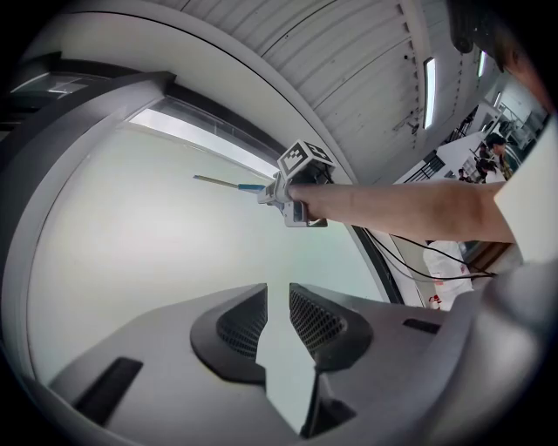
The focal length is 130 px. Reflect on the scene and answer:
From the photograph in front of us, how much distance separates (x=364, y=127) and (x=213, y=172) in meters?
2.077

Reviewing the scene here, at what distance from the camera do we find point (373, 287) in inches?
33.07

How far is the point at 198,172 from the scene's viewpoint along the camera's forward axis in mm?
324

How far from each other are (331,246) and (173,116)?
103.8 cm

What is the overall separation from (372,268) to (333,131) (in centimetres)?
160.8

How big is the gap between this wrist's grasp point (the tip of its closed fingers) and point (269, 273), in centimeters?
20.7

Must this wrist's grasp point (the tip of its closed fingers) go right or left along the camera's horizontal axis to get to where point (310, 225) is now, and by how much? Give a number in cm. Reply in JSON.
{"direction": "right", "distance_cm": 5.7}

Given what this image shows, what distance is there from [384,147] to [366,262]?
7.210 ft

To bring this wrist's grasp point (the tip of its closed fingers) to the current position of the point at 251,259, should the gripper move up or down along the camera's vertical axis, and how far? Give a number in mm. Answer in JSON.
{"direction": "down", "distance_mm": 34}

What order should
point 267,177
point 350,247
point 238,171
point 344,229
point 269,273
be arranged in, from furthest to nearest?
point 344,229 → point 350,247 → point 267,177 → point 238,171 → point 269,273

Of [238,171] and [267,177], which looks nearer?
[238,171]

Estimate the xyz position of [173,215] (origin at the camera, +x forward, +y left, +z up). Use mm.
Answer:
(219, 200, 10)

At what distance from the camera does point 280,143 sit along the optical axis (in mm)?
1069

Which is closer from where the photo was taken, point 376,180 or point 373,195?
point 373,195

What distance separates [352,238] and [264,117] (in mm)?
1302

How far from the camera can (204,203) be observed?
287 mm

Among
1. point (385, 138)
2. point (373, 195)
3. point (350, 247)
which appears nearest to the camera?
point (373, 195)

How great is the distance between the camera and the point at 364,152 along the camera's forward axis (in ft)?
6.009

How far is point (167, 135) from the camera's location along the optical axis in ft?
0.991

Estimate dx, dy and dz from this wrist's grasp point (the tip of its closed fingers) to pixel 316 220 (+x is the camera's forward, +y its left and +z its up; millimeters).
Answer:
(143, -71, 54)

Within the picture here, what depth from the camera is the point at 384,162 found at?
7.153 ft

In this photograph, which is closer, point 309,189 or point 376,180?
point 309,189

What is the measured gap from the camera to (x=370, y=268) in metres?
1.009

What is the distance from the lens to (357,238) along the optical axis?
3.787 feet

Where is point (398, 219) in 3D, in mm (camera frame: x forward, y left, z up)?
(150, -175, 1)

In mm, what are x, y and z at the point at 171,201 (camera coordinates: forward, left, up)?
(228, 217, 40)

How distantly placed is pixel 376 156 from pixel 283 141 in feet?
6.781
